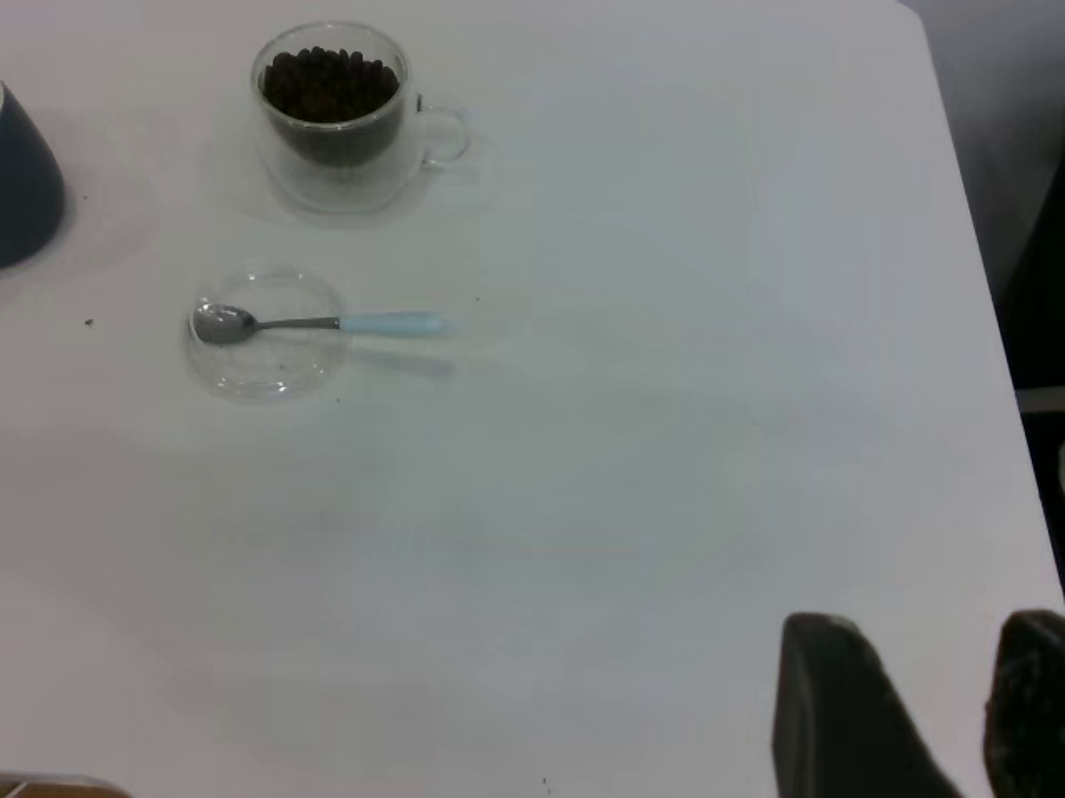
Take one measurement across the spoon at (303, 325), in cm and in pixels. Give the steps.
Real span ≈ 13.7 cm
Edges: (193, 325), (446, 325)
Span in pixels = 446 - 193 = 253 px
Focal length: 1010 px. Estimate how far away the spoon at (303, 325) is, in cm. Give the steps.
Depth = focal length * real span / span in pixels = 1010 * 13.7 / 253 = 54.7 cm
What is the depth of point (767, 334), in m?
0.57
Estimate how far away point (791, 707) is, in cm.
11.4
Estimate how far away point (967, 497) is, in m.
0.52
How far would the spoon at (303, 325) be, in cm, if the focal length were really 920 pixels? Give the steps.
Depth = focal length * real span / span in pixels = 920 * 13.7 / 253 = 49.8 cm
